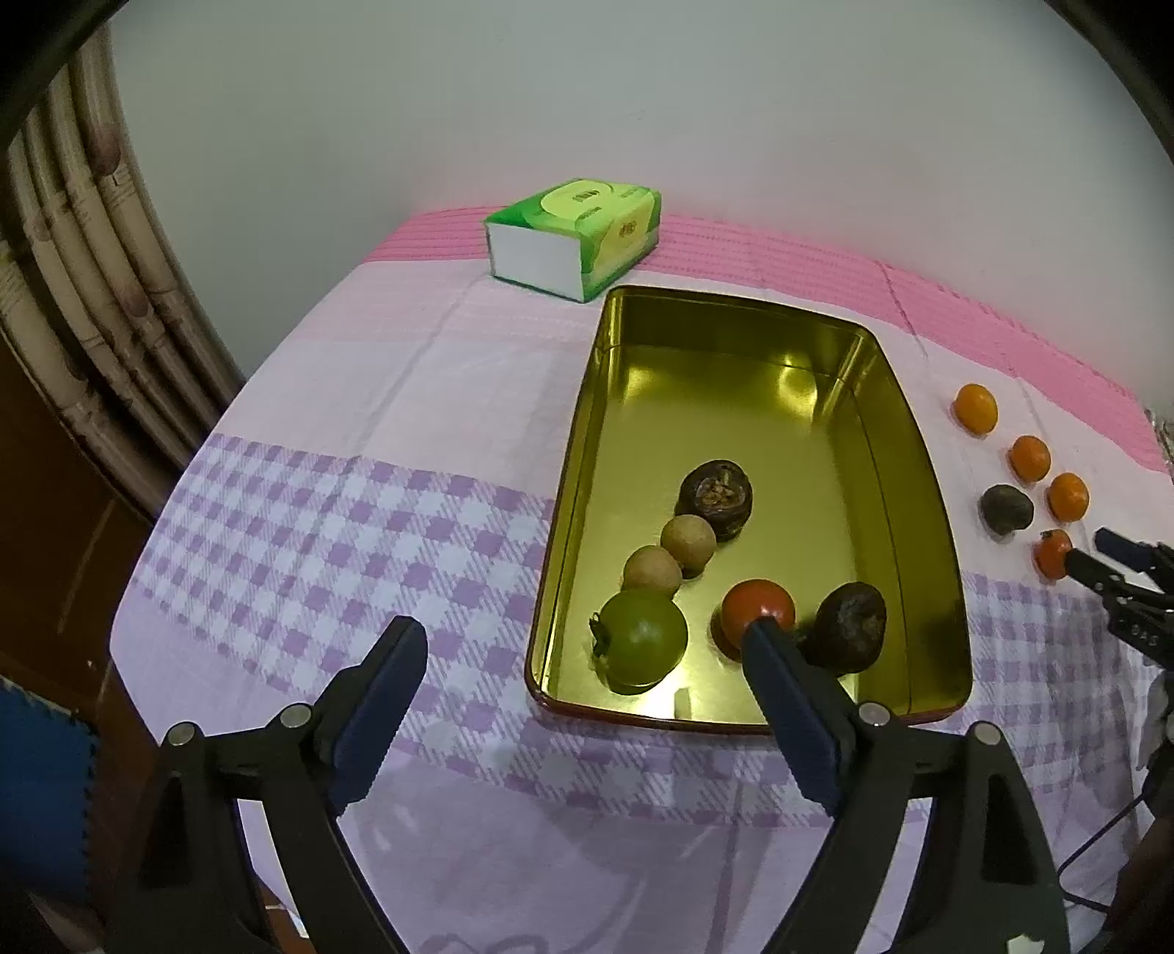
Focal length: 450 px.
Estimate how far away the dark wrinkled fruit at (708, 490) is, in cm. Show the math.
Actual span ≈ 3.6 cm
Opposite edges: (686, 476), (749, 517)
Span in pixels = sqrt((749 - 686)^2 + (517 - 476)^2) = 75 px
Distance from the camera = focal length * actual span / span in pixels = 450 * 3.6 / 75 = 21.6 cm
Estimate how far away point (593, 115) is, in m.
0.35
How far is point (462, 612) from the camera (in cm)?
19.5
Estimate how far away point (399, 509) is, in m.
0.23
